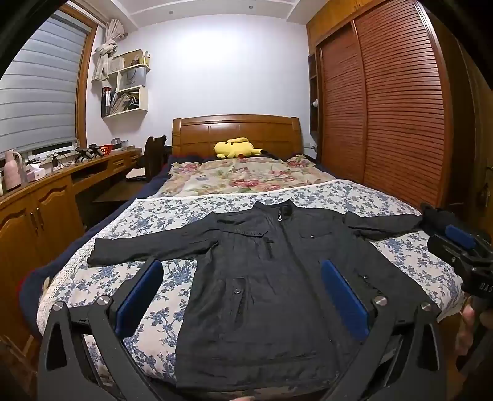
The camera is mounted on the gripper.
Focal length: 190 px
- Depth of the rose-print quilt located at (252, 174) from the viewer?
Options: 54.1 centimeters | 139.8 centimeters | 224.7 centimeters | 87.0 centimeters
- 139.8 centimeters
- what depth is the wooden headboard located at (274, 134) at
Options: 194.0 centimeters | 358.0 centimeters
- 194.0 centimeters
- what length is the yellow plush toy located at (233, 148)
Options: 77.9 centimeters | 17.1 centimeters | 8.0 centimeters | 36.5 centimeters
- 36.5 centimeters
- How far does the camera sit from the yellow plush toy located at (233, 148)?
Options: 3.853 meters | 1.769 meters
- 1.769 meters
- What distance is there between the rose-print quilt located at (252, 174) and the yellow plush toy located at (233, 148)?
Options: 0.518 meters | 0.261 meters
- 0.518 meters
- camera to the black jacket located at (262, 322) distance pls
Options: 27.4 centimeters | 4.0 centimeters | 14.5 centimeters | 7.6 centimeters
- 27.4 centimeters
